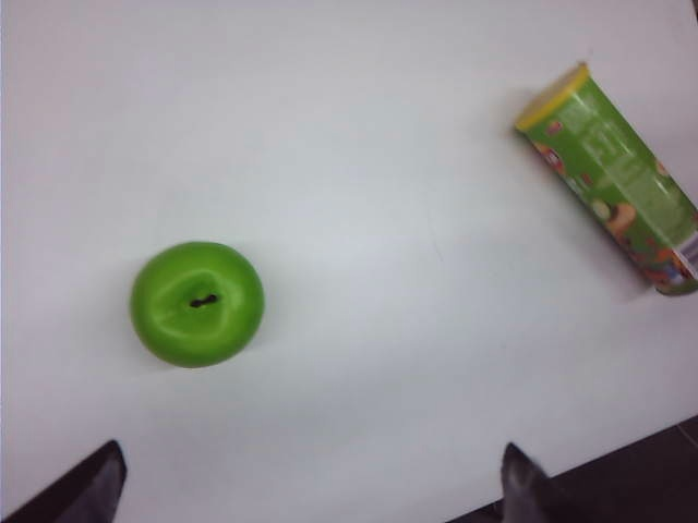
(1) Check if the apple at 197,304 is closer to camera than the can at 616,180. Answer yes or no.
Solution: yes
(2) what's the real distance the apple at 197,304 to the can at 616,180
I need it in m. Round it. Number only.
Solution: 0.34
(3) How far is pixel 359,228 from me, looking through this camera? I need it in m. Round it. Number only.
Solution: 0.40
